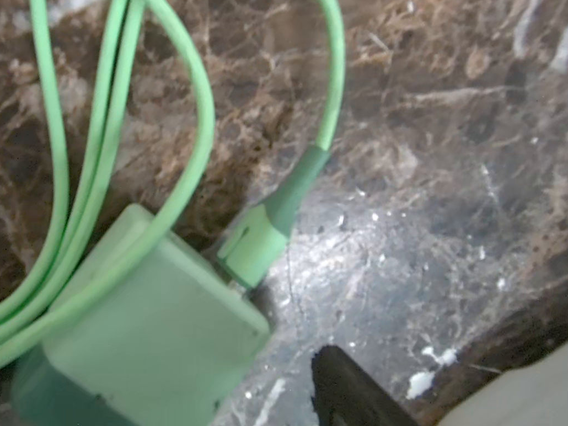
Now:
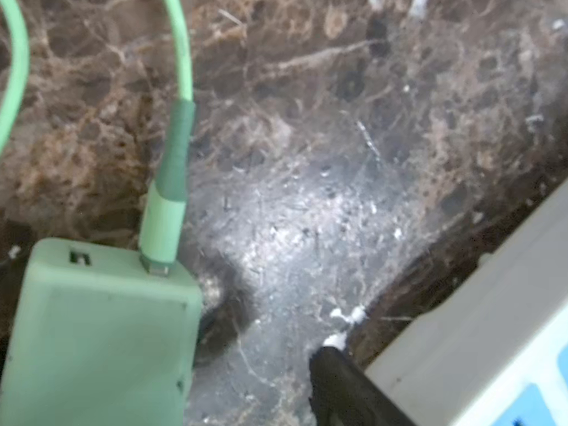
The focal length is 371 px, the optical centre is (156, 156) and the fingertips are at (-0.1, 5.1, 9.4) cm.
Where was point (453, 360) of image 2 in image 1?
[551, 422]
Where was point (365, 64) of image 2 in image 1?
[499, 109]
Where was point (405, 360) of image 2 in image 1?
[491, 411]
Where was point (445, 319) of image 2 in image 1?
[535, 380]
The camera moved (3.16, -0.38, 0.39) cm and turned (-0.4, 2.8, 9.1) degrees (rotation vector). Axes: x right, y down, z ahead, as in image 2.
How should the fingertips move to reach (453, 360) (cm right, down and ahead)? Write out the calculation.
Same point in image 1: (551, 422)
Lens distortion: small
Without the rotation = (551, 422) rotated by (0.4, -2.8, -9.1) degrees = (547, 344)
Shift in x = 547 - 453 = 94 px
Pixels from centre = 547 - 156 = 391 px
Depth = (focal length · move right - pixels from centre · move ahead) / shift = (371 · 3.16 - 391 · 0.39) / 94 = (1172.36 - 152.49) / 94 = 1019.87 / 94 = 10.8 cm
Right of the camera ≈ 8.7 cm
Down from the camera ≈ 5.5 cm
Offset = (right, down, depth) - fingertips = (8.7, 5.5, 10.8) - (-0.1, 5.1, 9.4) = (8.8, 0.4, 1.4) cm
If I closed now, would that point be between the fingertips? no
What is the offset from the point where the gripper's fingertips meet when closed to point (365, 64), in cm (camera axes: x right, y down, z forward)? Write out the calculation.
Same point in image 1: (499, 109)
Lens distortion: small
Without the rotation = (499, 109) rotated by (0.4, -2.8, -9.1) degrees = (456, 58)
Shift in x = 456 - 365 = 91 px
Pixels from centre = 456 - 156 = 300 px
Depth = (focal length · move right - pixels from centre · move ahead) / shift = (371 · 3.16 - 300 · 0.39) / 91 = (1172.36 - 117) / 91 = 1055.36 / 91 = 11.6 cm
Right of the camera ≈ 6.6 cm
Down from the camera ≈ -2.7 cm
Offset = (right, down, depth) - fingertips = (6.6, -2.7, 11.6) - (-0.1, 5.1, 9.4) = (6.7, -7.8, 2.2) cm
If I closed now, would that point be between the fingertips? no
